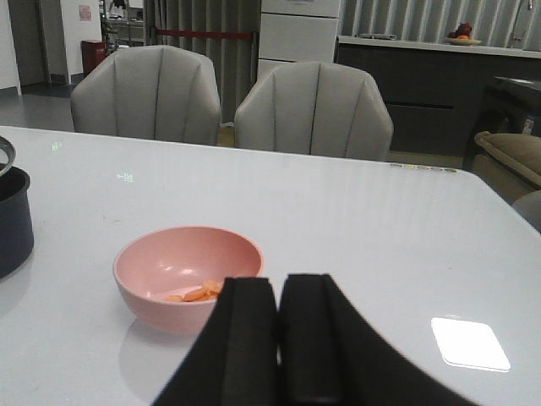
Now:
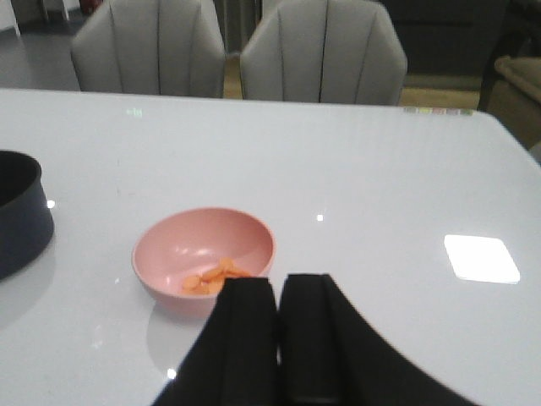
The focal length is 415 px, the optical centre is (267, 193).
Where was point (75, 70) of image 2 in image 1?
[73, 118]
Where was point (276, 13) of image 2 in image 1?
[271, 75]
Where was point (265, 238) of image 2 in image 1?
[253, 257]
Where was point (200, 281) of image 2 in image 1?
[183, 301]
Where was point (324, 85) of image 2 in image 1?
[313, 146]
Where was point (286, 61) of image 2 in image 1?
[279, 120]
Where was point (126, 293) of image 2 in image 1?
[102, 310]
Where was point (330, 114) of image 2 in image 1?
[320, 164]
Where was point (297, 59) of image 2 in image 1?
[289, 120]
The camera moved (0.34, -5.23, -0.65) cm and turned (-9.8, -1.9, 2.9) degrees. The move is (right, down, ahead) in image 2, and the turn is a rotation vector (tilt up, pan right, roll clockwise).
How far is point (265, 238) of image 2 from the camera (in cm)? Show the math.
Same point in image 1: (253, 257)
Lens distortion: small
Without the rotation = (253, 257) rotated by (9.8, 1.9, -2.9) degrees = (268, 186)
Shift in y = 186 - 238 = -52 px
Pixels from centre = 186 - 193 = -7 px
Depth = (focal length × move down - pixels from centre × move ahead) / shift = (415 × (-5.23) - (-7) × (-0.65)) / (-52) = (-2170.45 - 4.55) / (-52) = -2175 / (-52) = 41.8 cm
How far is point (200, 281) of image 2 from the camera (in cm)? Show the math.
Same point in image 1: (183, 301)
Lens distortion: small
Without the rotation = (183, 301) rotated by (9.8, 1.9, -2.9) degrees = (203, 231)
Shift in y = 231 - 281 = -50 px
Pixels from centre = 231 - 193 = 38 px
Depth = (focal length × move down - pixels from centre × move ahead) / shift = (415 × (-5.23) - 38 × (-0.65)) / (-50) = (-2170.45 - (-24.7)) / (-50) = -2145.75 / (-50) = 42.9 cm
